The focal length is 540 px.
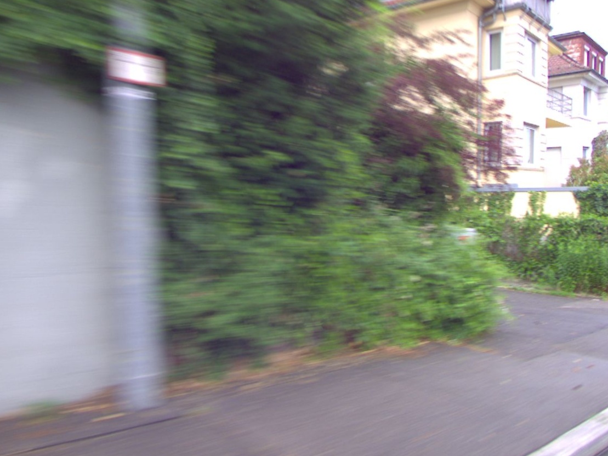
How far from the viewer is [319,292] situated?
5.43 meters

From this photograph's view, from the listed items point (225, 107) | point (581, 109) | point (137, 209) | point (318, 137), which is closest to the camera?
point (137, 209)

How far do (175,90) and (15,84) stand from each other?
106 cm

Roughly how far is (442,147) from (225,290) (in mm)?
4970

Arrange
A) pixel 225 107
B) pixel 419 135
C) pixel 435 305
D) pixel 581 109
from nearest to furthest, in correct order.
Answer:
pixel 225 107
pixel 435 305
pixel 419 135
pixel 581 109

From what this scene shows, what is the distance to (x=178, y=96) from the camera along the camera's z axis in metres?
3.92

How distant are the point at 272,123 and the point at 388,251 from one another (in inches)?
96.9

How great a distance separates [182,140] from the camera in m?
3.99

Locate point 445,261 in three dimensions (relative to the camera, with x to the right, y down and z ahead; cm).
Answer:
(169, 39, 667)

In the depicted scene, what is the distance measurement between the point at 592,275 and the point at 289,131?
11295 millimetres

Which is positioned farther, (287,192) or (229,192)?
(287,192)

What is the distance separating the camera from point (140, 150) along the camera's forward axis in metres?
3.64

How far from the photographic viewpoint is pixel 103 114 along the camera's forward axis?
3871mm

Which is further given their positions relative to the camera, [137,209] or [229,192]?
[229,192]

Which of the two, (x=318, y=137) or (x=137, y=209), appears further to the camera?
(x=318, y=137)

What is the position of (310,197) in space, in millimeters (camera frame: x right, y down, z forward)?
(57, -297, 5503)

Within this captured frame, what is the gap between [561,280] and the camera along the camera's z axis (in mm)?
13725

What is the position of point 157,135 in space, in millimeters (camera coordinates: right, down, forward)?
(-1103, -665, 4003)

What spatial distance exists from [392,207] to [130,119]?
536 centimetres

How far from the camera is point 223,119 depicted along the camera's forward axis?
4.64m

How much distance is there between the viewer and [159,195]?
13.8ft

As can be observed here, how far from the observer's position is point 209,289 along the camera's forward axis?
14.4 feet

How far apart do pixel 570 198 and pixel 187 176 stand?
13.4 metres
